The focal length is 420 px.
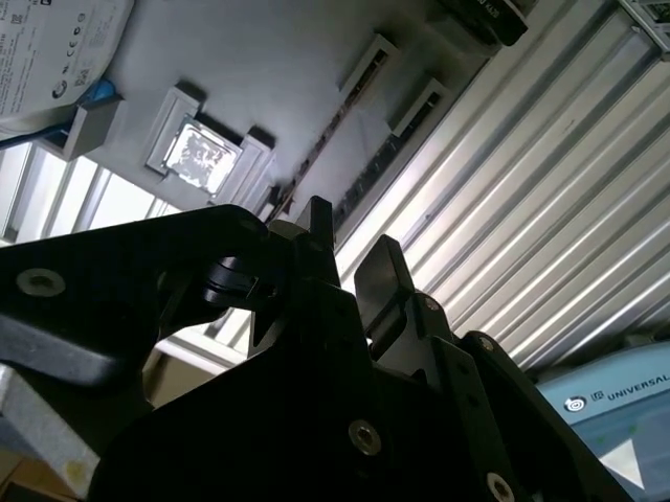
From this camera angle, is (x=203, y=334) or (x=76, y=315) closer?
(x=76, y=315)

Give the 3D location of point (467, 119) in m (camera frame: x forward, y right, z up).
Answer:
(0.253, 0.082, 0.080)

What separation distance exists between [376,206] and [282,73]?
0.103 m

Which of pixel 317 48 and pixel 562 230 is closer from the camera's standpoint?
pixel 317 48

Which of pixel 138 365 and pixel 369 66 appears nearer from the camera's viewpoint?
pixel 138 365

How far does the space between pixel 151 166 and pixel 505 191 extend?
0.747 ft

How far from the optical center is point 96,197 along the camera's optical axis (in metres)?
0.277

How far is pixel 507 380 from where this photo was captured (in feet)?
0.325

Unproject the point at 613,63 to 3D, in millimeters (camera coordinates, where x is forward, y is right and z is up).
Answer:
(237, 162, 109)

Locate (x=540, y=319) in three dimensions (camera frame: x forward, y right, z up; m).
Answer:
(0.328, 0.165, -0.055)

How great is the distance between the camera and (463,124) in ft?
0.836

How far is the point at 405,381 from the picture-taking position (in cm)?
8.8

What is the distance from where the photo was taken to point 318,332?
0.081m

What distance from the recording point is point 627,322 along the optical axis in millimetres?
331

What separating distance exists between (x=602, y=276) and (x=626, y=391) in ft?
0.315

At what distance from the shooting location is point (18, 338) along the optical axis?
0.200 ft

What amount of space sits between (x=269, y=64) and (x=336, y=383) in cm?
20.9

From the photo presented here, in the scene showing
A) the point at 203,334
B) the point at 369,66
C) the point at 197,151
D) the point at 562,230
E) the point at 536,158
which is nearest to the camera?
the point at 369,66

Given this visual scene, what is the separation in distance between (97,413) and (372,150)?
21.9cm

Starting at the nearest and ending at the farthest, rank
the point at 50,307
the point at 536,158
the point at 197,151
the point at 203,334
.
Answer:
1. the point at 50,307
2. the point at 197,151
3. the point at 536,158
4. the point at 203,334

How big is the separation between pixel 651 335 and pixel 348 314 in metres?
0.349

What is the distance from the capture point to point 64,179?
27.1 cm

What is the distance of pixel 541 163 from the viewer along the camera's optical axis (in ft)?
0.874
